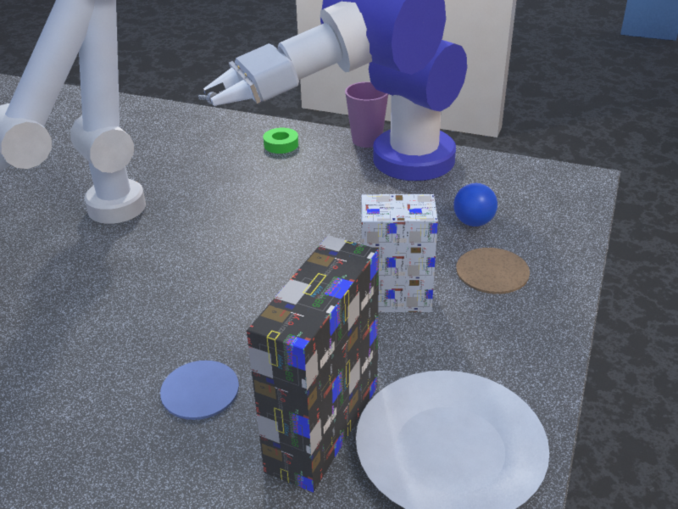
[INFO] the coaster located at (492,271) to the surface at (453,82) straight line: 34 cm.
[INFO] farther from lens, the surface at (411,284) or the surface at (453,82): The surface at (453,82).
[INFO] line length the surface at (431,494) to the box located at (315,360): 21 cm.
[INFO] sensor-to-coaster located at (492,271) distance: 110 cm.
